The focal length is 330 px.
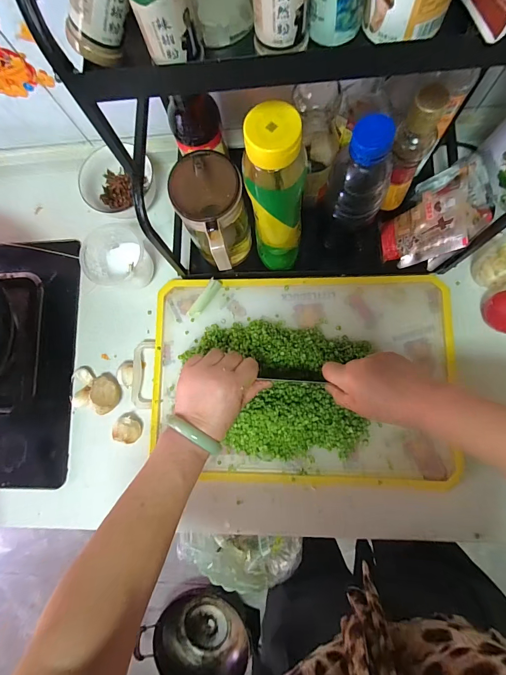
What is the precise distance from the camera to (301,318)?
50.3 cm

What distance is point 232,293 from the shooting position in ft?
1.70

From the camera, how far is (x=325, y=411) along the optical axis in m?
0.45

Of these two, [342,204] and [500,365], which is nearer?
[342,204]

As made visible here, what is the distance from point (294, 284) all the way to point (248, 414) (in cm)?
20.7

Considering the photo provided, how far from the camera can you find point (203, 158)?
38.8cm

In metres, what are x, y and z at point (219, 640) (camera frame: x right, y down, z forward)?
(-0.117, 1.058, 1.169)

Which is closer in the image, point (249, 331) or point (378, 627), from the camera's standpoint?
point (378, 627)

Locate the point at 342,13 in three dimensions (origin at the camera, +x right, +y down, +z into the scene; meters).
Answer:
(0.058, -0.211, 0.217)

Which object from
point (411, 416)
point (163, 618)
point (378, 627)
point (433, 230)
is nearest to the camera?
point (378, 627)

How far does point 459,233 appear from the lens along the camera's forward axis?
432mm

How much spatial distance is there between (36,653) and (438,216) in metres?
0.60

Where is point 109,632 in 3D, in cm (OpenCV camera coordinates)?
(-11.0, 22.6, 25.6)

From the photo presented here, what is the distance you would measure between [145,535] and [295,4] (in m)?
0.42

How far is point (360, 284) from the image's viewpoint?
1.635 ft

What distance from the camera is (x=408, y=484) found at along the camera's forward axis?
0.45 metres

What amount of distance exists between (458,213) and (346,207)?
0.16m

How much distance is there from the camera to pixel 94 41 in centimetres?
23.1

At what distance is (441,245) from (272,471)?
389 millimetres

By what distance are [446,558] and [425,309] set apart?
0.38m

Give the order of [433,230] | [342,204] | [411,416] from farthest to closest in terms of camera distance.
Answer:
[433,230]
[342,204]
[411,416]

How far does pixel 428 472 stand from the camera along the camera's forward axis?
1.496ft

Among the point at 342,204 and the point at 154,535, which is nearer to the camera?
the point at 154,535
